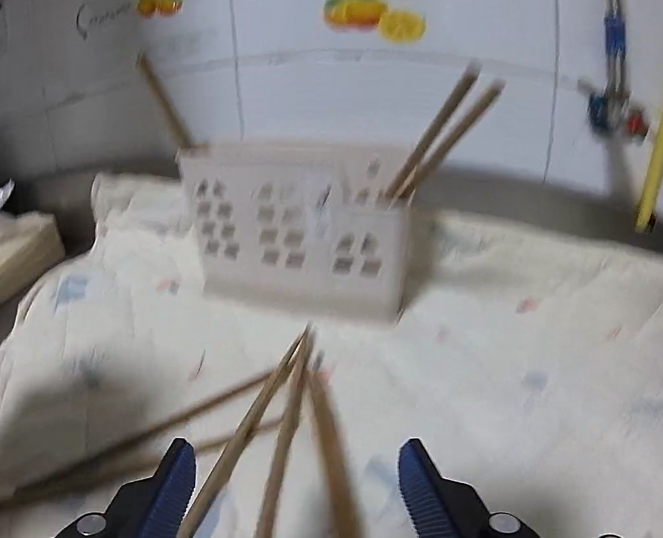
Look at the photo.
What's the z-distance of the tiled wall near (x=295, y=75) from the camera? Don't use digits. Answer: thirty-nine centimetres
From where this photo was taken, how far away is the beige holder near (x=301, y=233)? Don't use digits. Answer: thirty-one centimetres
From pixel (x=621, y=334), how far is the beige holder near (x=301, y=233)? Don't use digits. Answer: thirty-three centimetres
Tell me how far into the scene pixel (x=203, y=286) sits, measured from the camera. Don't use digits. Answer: thirty-eight centimetres
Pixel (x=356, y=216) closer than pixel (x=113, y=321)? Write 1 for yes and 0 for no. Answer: 1
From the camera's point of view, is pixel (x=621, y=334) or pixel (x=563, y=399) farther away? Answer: pixel (x=621, y=334)
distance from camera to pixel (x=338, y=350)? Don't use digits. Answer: thirty-one centimetres
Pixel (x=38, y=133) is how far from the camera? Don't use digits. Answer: forty-nine centimetres
